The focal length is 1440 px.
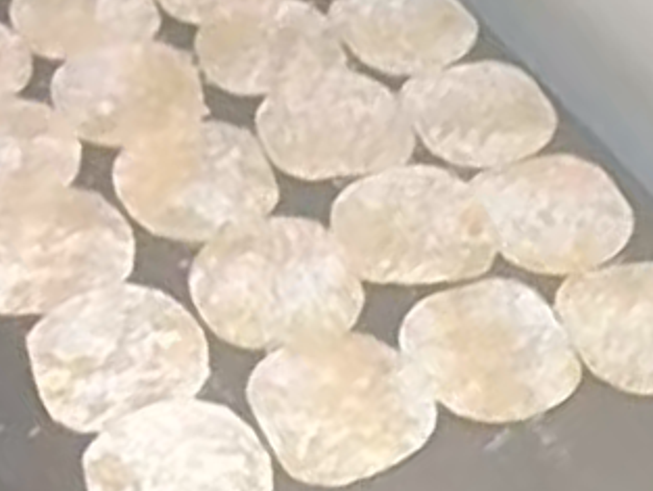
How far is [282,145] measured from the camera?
0.778 m

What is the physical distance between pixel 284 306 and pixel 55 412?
0.393ft

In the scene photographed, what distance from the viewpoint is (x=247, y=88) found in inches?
31.48

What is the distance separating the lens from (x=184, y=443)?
64.7 centimetres

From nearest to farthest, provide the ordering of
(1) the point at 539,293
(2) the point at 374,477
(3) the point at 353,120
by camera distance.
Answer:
(2) the point at 374,477 < (1) the point at 539,293 < (3) the point at 353,120

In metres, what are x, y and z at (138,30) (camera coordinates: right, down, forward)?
(-0.107, -0.123, 0.827)

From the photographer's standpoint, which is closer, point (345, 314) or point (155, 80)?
point (345, 314)

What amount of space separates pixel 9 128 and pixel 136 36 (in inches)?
3.70

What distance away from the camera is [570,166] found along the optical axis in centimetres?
77.4

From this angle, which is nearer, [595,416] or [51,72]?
[595,416]

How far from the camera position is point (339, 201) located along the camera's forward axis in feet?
2.464

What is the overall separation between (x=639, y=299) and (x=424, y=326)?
11.1 cm

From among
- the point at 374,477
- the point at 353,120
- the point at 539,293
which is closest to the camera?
the point at 374,477

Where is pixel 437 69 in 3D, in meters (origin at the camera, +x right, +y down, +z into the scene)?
(0.063, -0.100, 0.820)

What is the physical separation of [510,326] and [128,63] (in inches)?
10.54

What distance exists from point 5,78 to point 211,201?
148 mm

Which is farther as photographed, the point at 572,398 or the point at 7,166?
the point at 7,166

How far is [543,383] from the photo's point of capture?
0.679m

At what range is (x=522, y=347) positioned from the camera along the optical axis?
69.3 centimetres

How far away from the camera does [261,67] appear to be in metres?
0.809

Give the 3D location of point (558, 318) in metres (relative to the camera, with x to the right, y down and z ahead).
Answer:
(0.114, 0.036, 0.706)

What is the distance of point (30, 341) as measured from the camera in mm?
683

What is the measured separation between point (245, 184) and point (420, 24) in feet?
0.532
